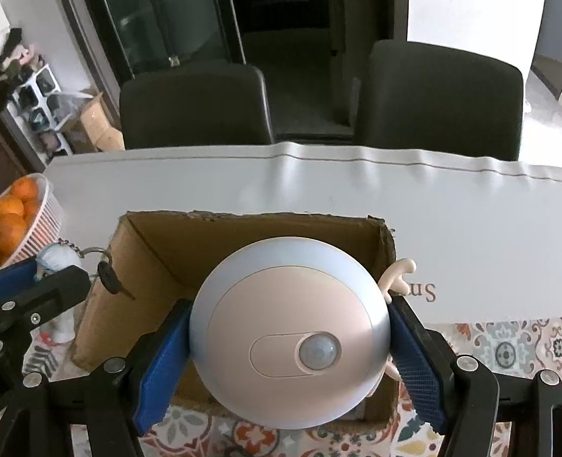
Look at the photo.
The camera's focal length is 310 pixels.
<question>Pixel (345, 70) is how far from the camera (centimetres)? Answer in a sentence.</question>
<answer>Along the camera's viewing axis, pixel (345, 70) is 139.0 centimetres out.</answer>
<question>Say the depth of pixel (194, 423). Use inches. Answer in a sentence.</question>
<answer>Relative to the camera, pixel (194, 423) sits at a depth of 11.0 inches.</answer>
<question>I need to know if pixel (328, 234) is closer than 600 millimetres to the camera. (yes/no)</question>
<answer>Yes.</answer>
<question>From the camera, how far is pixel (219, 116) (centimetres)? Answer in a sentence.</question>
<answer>Pixel (219, 116) is at a depth of 55.6 centimetres.</answer>
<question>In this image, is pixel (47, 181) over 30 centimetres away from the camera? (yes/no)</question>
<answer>Yes.</answer>
